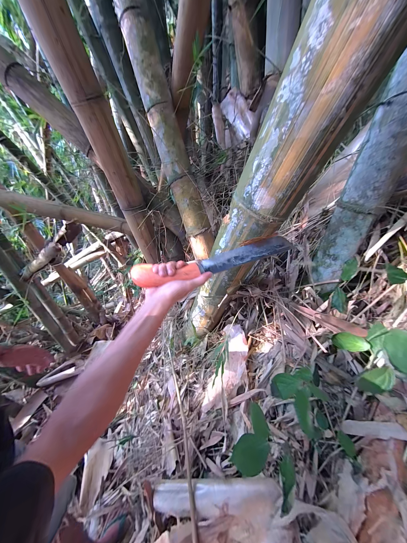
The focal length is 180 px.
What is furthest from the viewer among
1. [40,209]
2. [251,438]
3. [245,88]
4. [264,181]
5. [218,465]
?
[40,209]

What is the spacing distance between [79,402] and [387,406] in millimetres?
616

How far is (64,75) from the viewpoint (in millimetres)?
639

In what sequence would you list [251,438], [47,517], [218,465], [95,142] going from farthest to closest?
[95,142] → [218,465] → [251,438] → [47,517]

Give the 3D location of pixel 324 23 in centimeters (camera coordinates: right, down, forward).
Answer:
(14.6, -29.8, 21.2)

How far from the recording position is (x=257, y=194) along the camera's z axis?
0.360 meters

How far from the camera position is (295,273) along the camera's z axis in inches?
26.04

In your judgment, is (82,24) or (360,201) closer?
(360,201)

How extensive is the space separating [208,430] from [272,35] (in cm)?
156.7

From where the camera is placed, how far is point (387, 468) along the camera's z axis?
347 millimetres

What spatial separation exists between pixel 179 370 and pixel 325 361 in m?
0.704

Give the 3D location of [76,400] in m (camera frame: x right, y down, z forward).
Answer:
(-0.204, 0.205, 0.282)

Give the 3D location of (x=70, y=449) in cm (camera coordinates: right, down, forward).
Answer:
(-18.4, 24.5, 24.3)

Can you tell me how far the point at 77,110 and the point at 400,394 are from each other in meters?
1.343

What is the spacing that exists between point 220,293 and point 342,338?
34.1 centimetres

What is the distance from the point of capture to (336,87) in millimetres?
234

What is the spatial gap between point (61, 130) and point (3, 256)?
5.105 ft

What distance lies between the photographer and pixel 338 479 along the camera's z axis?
1.232ft

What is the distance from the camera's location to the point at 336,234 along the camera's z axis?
0.521 m

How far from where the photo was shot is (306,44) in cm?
23.2

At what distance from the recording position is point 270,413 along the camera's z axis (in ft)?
1.840

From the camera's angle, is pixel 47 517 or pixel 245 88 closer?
pixel 47 517

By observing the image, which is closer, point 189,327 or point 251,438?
point 251,438
